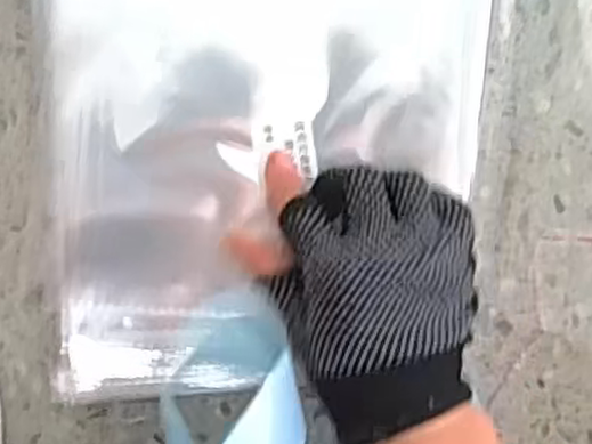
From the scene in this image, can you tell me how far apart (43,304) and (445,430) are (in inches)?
7.90

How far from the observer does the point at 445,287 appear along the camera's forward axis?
376mm

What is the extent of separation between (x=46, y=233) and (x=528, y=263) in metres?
0.252

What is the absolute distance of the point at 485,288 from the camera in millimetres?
457

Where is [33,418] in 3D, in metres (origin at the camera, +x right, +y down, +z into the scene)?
(-0.135, 0.100, 0.433)

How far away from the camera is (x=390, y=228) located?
1.227ft

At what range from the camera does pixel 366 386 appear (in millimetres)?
391

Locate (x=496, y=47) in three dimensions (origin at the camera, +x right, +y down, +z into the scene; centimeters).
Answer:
(10.3, -9.1, 43.5)

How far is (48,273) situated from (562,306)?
27.0cm

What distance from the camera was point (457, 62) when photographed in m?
0.418

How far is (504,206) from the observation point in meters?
0.450

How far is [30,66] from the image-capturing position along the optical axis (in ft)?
1.323

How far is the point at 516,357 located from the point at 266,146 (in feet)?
0.584

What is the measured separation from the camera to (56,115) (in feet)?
1.339

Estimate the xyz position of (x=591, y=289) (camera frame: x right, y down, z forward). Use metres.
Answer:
(0.157, 0.035, 0.465)

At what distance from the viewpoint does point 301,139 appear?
41.8 cm

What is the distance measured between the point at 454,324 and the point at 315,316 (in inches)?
2.46
